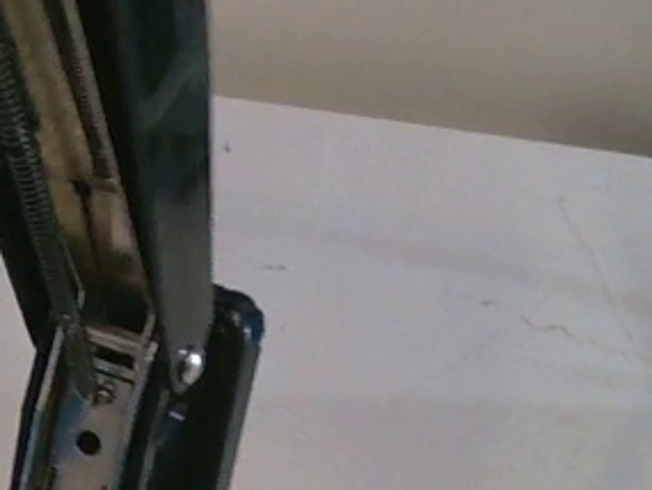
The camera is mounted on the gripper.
1. How far away from the viewer does the surface at (339, 243) sit? Answer in inches. Tell me briefly.
Roughly 20.5 inches.
2. How far away from the viewer does the surface at (3, 285) sit? Answer in inches. Tell me briefly.
Roughly 18.5 inches.
3. How far away from the viewer does the surface at (273, 328) sit? Answer in inches. Tell me briefly.
Roughly 18.0 inches.
4. How far away from the viewer does the surface at (314, 269) sit? Answer in inches. Tell me briefly.
Roughly 19.7 inches.
5. How far away from the viewer does the surface at (193, 202) sit? Answer in inches. Tell me briefly.
Roughly 4.2 inches.
6. How far away from the viewer does the surface at (42, 241) sit? Answer in inches. Tell me briefly.
Roughly 4.4 inches.
